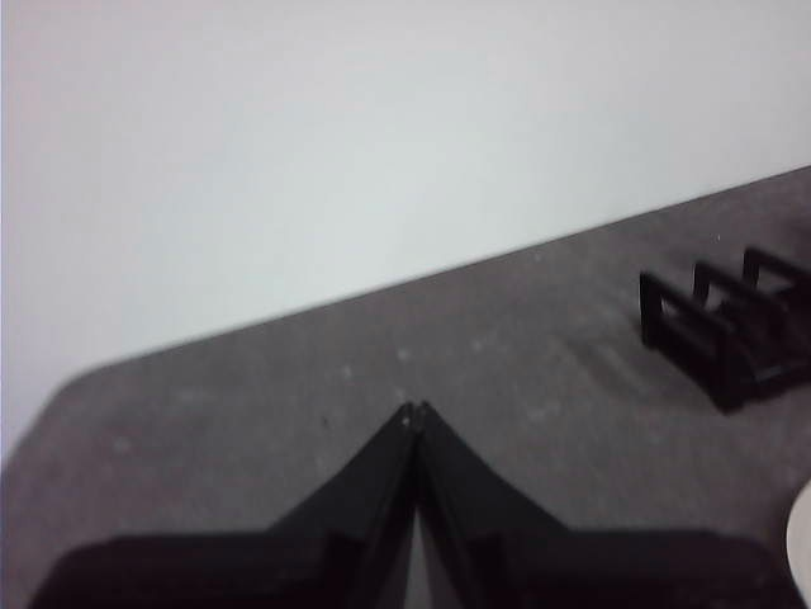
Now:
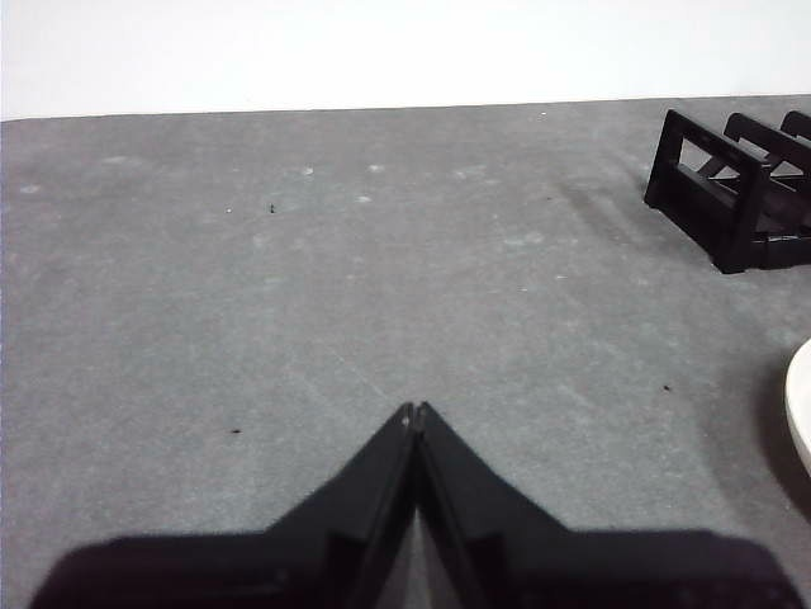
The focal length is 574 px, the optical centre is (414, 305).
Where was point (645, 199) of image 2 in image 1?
[643, 341]
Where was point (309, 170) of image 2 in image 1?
[348, 370]
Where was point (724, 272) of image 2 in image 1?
[724, 412]
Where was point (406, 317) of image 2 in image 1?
hidden
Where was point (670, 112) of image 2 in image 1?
[642, 274]
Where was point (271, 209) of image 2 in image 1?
[325, 423]
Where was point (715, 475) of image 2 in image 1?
out of view
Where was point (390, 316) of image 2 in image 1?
hidden
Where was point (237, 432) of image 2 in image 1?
out of view
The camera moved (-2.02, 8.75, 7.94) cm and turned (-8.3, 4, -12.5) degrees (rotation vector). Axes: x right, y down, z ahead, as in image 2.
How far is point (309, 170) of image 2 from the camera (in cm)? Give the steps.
Same point in image 1: (348, 370)
Lens distortion: small
With the camera's turn undone = (348, 370) rotated by (8.3, -4, 12.5) degrees = (304, 267)
Disparity in y = 267 - 170 = 97 px
Pixels from centre = 267 - 305 = -38 px
Depth = (focal length · move down - pixels from centre · move ahead) / disparity = (574 · 8.75 - (-38) · 7.94) / 97 = (5022.5 - (-301.72)) / 97 = 5324.22 / 97 = 54.9 cm
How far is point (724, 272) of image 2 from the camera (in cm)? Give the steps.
Same point in image 1: (724, 412)
Lens distortion: small
With the camera's turn undone = (724, 412) rotated by (8.3, -4, 12.5) degrees = (648, 383)
Disparity in y = 383 - 272 = 111 px
Pixels from centre = 383 - 305 = 78 px
Depth = (focal length · move down - pixels from centre · move ahead) / disparity = (574 · 8.75 - 78 · 7.94) / 111 = (5022.5 - 619.32) / 111 = 4403.18 / 111 = 39.7 cm
